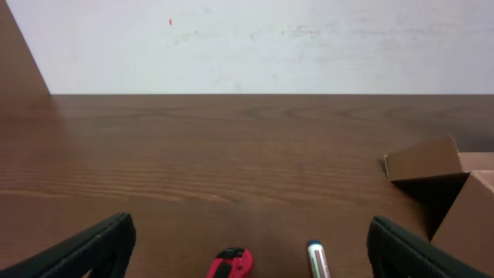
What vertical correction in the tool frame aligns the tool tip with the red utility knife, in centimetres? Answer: 14.3 cm down
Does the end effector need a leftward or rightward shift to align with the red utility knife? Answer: left
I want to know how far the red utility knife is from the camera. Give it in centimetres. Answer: 24.1 cm
